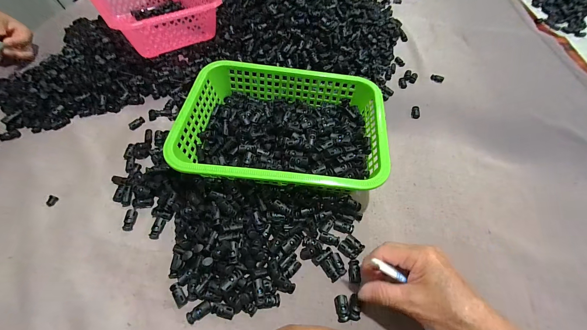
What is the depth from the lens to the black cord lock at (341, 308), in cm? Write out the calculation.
Opposite edges: (340, 294), (344, 322)
Actual size across the line of sight ≈ 3.4 cm
Apparent size = √((344 − 340)² + (322 − 294)²) = 28 px
Focal length ≈ 250 px
Depth = focal length × actual size / apparent size = 250 × 3.4 / 28 = 30.4 cm
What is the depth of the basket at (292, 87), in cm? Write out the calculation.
Opposite edges: (164, 141), (390, 162)
Actual size across the line of sight ≈ 35.9 cm
Apparent size = √((390 − 164)² + (162 − 141)²) = 227 px
Depth = focal length × actual size / apparent size = 250 × 35.9 / 227 = 39.5 cm
